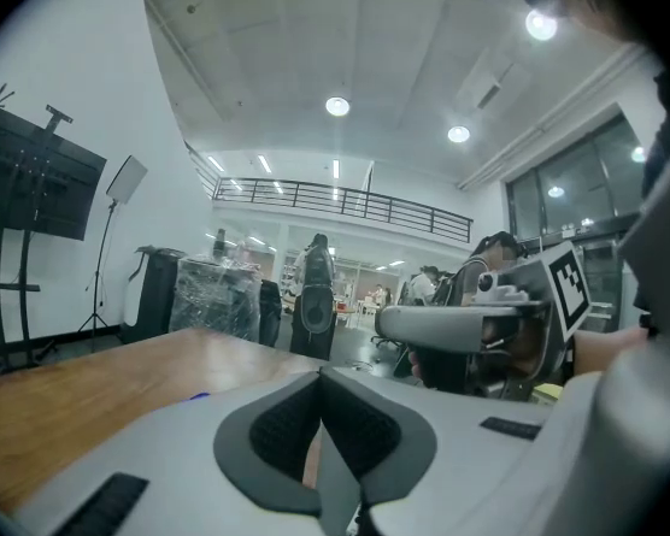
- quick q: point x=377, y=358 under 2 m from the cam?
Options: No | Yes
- No
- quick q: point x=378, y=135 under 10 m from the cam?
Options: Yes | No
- Yes
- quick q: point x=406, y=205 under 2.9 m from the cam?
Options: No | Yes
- No
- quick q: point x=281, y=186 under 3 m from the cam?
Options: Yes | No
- No
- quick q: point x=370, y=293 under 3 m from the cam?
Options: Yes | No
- No
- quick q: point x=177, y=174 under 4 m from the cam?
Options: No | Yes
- Yes
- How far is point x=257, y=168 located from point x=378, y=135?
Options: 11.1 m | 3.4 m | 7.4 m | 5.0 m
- 5.0 m
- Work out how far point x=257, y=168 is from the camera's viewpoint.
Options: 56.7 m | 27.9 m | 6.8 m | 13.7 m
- 6.8 m
